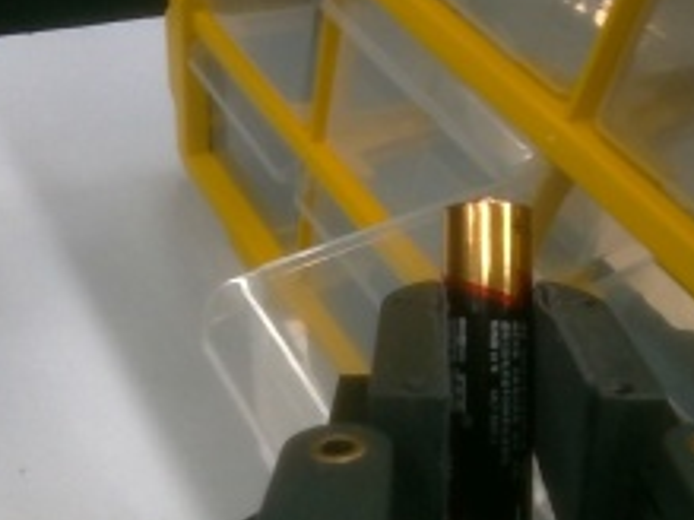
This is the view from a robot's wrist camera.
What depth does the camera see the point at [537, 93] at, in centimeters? 19.4 cm
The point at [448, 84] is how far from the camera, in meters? 0.221 m
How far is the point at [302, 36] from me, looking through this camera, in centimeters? 30.1 cm
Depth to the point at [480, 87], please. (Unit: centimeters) 20.8 cm
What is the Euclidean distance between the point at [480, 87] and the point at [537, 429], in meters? 0.138 m
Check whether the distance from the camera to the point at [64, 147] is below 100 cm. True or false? True
